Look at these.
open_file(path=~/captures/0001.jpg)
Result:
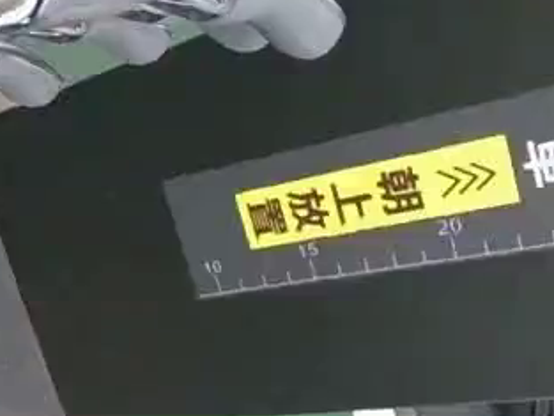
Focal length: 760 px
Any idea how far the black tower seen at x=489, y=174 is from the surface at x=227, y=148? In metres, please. 0.089
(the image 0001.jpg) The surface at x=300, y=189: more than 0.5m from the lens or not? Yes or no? no
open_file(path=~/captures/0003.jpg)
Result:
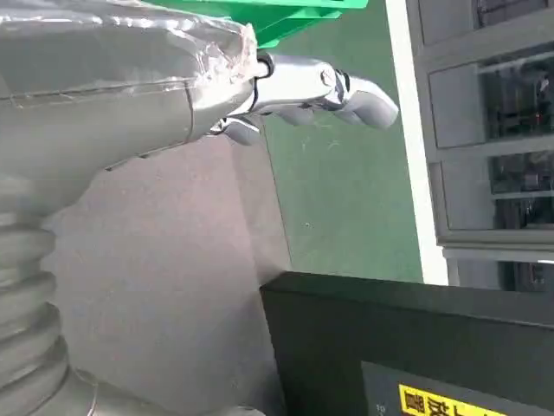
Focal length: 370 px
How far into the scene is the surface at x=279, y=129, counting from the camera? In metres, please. 0.382
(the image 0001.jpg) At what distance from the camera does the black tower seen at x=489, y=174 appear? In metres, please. 0.248
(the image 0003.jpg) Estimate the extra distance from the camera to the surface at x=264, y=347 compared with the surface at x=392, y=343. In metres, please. 0.082
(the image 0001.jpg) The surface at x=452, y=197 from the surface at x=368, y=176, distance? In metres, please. 0.027
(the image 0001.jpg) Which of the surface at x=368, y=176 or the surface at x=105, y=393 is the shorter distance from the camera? surface at x=368, y=176
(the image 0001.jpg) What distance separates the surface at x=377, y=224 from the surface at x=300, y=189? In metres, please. 0.029
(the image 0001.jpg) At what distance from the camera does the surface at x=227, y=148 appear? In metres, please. 0.276
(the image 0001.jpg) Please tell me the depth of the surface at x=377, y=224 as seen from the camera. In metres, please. 0.264
